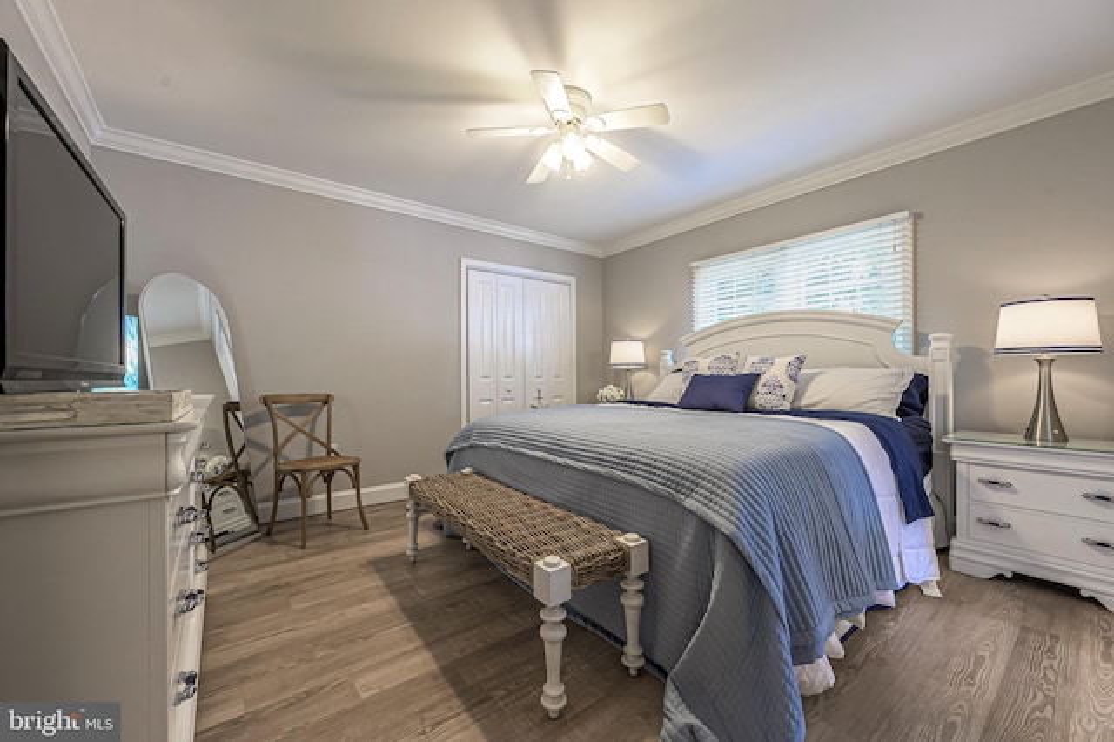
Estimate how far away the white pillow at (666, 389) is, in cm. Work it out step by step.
Edges: (681, 370), (656, 402)
Real size ≈ 31.8 cm
Size in pixels = √((681 − 656)² + (402 − 370)²) = 41 px
Focal length ≈ 450 px
Distance from the camera = focal length × real size / size in pixels = 450 × 31.8 / 41 = 349.0 cm
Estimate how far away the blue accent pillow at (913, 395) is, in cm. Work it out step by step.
Edges: (916, 372), (903, 418)
Real size ≈ 27.8 cm
Size in pixels = √((916 − 903)² + (418 − 372)²) = 48 px
Distance from the camera = focal length × real size / size in pixels = 450 × 27.8 / 48 = 260.6 cm
